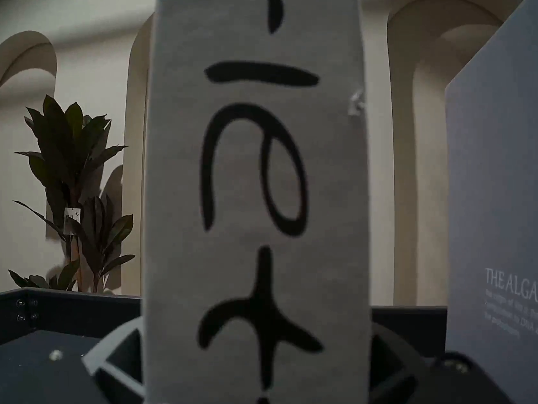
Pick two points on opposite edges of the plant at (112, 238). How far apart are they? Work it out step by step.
Real size ≈ 24.1 cm
Edge pixels: (82, 249), (129, 233)
Size in the image = √((129 − 82)² + (249 − 233)²) = 50 px
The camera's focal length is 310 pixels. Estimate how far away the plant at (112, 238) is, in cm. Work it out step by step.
Depth = focal length × real size / size in the image = 310 × 24.1 / 50 = 149.4 cm
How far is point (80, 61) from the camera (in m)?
1.622
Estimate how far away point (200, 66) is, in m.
0.060
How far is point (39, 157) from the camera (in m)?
1.424
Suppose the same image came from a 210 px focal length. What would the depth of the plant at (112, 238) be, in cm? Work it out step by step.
Depth = focal length × real size / size in the image = 210 × 24.1 / 50 = 101.2 cm
